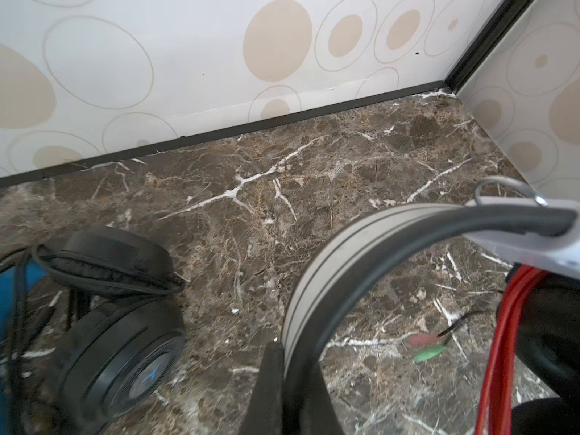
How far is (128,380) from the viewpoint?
0.185 metres

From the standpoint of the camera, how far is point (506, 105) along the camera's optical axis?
491mm

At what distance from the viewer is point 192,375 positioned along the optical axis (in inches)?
10.15

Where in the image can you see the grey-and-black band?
(319, 271)

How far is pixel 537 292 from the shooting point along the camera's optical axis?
12.5 centimetres

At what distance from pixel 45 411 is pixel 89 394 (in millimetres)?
55

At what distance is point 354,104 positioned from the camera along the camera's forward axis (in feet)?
1.513

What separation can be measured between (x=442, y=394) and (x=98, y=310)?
1.181ft

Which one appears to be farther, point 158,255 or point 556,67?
point 556,67

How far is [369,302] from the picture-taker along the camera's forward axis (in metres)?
0.313

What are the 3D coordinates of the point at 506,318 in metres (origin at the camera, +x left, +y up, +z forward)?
(-0.112, -0.049, 0.127)

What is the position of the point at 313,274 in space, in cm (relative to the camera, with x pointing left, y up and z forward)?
(-0.8, -1.9, 8.7)

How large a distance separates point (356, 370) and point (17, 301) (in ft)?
1.110

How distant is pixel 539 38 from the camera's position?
42.3 centimetres

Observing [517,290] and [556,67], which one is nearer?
[517,290]

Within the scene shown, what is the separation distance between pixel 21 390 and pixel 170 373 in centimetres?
11.1

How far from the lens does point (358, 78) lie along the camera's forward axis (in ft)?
1.493
